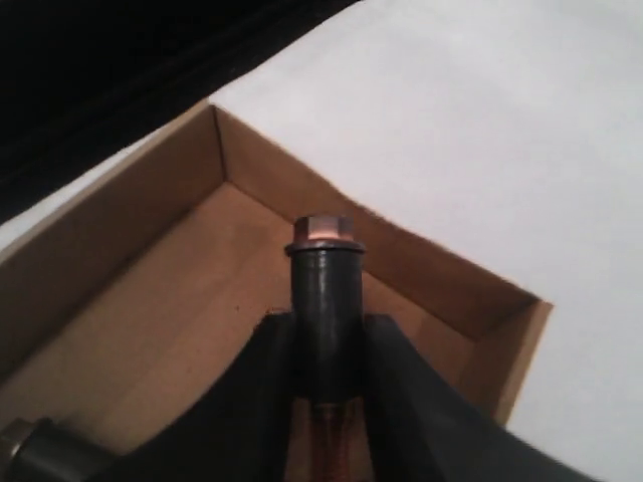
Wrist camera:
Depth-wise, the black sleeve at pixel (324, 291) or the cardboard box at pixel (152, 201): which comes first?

black sleeve

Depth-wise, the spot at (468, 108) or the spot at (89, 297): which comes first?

spot at (89, 297)

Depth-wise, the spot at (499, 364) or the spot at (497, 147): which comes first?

spot at (499, 364)

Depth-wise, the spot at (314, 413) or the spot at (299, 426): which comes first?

spot at (314, 413)

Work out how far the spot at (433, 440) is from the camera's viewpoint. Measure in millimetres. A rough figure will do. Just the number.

68

